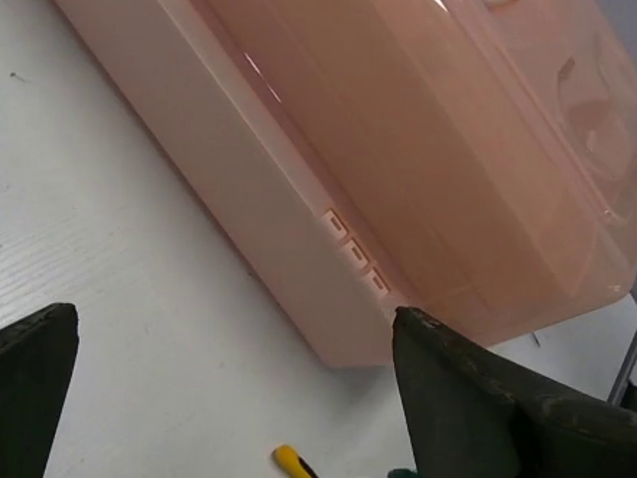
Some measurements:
Q1. Give me the depth of the spot at pixel 499,249. Reply in plain English.
A1. The distance from the camera to the spot at pixel 499,249 is 27.7 cm.

Q2. camera distance: the spot at pixel 566,475 less than the spot at pixel 542,38? Reply YES or NO.
A2. YES.

Q3. Distance from the spot at pixel 259,296 to the spot at pixel 542,38? Reply in plain English.
A3. In the real scene, the spot at pixel 542,38 and the spot at pixel 259,296 are separated by 22.9 cm, point to point.

Q4. How far does the camera sit from the spot at pixel 13,295? Reply in plain English.
A4. Seen from the camera, the spot at pixel 13,295 lies at a depth of 29.0 cm.

Q5. The spot at pixel 259,296 — depth? Reply in plain English.
A5. The depth of the spot at pixel 259,296 is 39.5 cm.

Q6. Distance, the spot at pixel 13,295 to the spot at pixel 545,129? Reply in plain English.
A6. Measured in 3D, the distance from the spot at pixel 13,295 to the spot at pixel 545,129 is 27.9 cm.

Q7. I want the one farther from the camera, the spot at pixel 545,129 or the spot at pixel 618,49. Reply in plain English.
A7. Checking the spot at pixel 545,129 against the spot at pixel 618,49, the farther from the camera turns out to be the spot at pixel 618,49.

